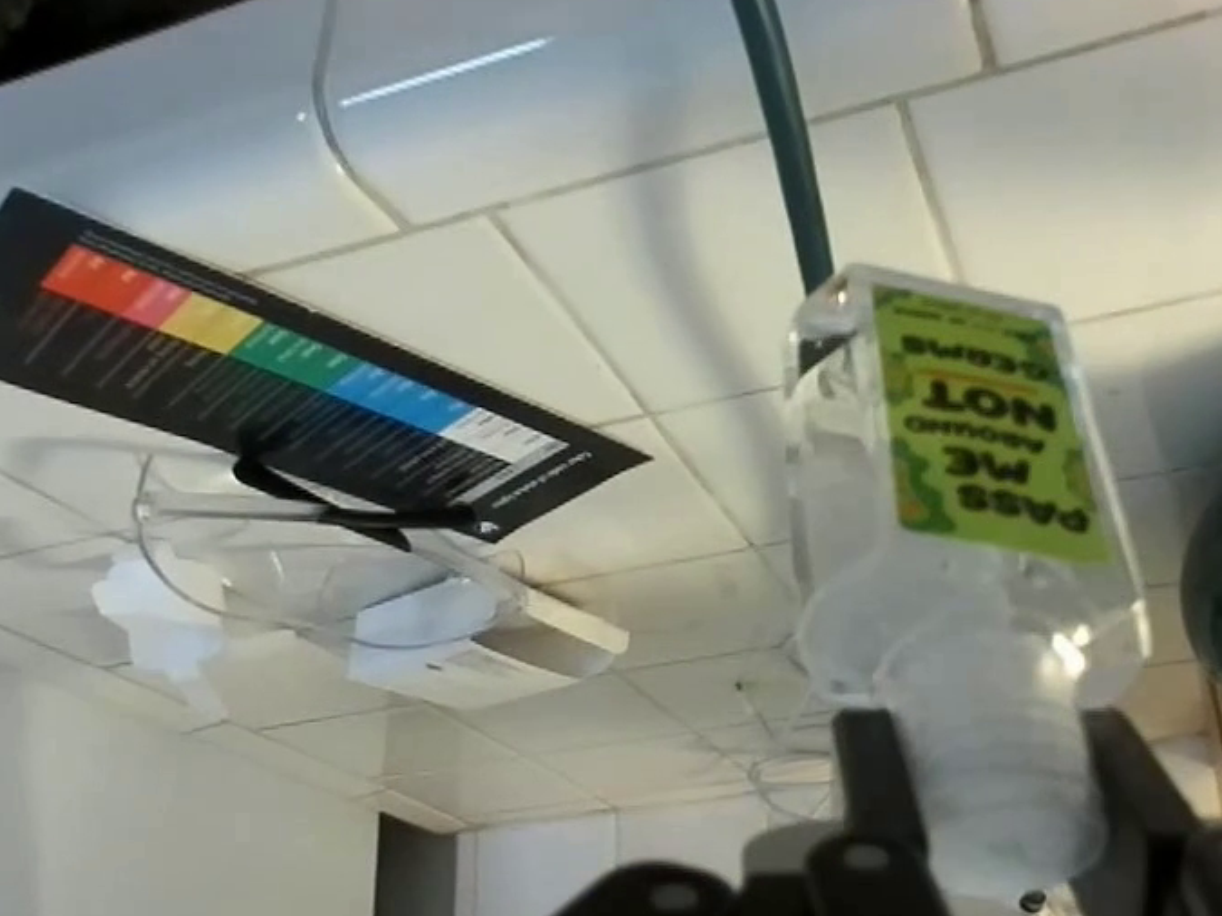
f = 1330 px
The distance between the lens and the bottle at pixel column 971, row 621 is 16.7 centimetres.
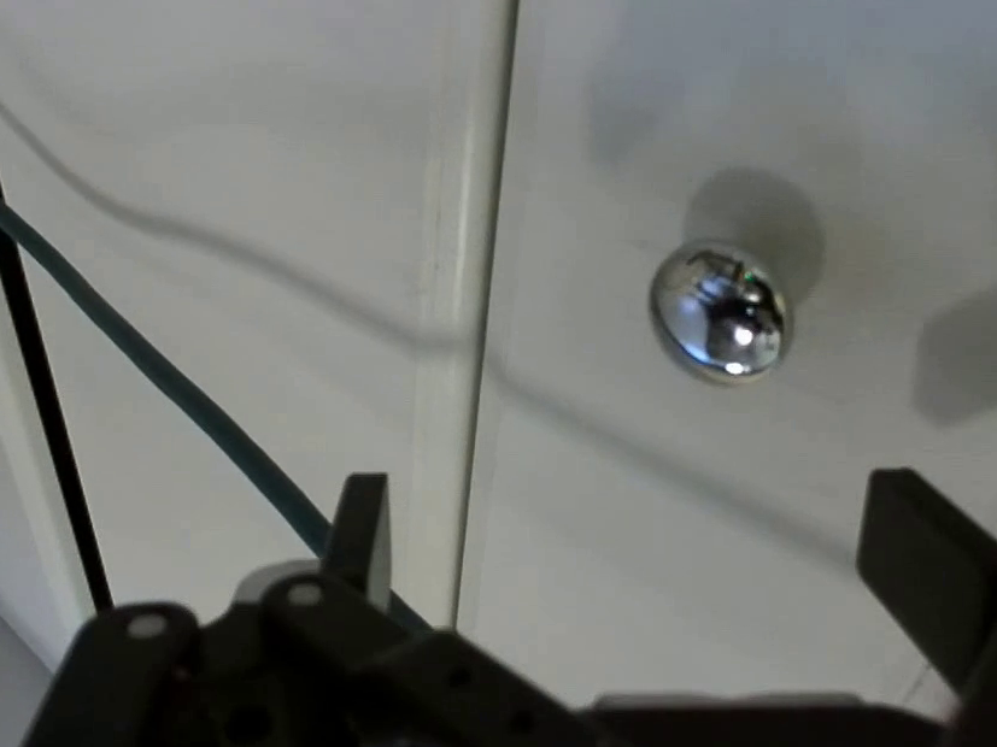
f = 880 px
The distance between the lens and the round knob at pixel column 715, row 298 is 18.8 centimetres.
